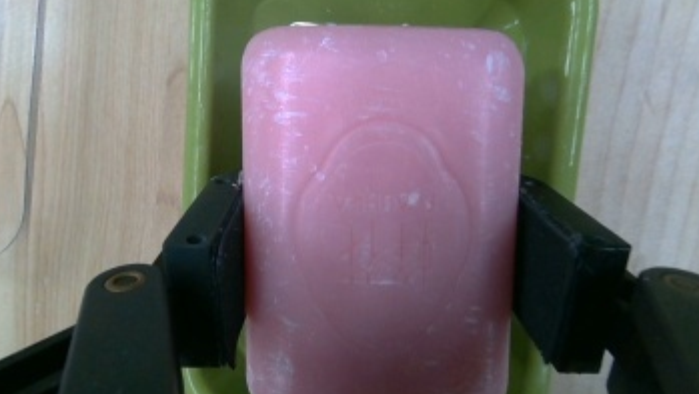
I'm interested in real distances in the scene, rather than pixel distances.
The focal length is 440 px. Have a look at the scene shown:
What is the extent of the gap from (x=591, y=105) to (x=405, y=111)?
0.08 meters

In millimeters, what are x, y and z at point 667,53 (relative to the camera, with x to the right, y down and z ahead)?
(90, -41, 126)

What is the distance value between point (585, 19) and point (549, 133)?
2.5cm

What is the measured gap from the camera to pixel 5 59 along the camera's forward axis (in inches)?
5.52

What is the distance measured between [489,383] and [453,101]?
0.05 m

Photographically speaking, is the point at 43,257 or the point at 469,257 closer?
the point at 469,257

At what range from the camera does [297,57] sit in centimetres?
7.2

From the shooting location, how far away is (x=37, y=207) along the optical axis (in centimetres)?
14.5

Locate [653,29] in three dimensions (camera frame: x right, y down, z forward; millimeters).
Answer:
(86, -48, 126)

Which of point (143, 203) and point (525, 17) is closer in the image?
point (525, 17)

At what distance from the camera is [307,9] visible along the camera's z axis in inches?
4.46

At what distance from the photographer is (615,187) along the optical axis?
131 millimetres

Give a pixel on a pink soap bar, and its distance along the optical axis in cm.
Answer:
[381,227], 7.5 cm

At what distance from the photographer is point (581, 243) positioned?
0.223ft

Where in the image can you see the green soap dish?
(215,77)

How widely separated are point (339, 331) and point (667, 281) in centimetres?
5.4

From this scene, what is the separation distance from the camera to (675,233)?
131 mm

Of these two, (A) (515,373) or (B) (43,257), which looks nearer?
(A) (515,373)

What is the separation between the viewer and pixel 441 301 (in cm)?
7.8
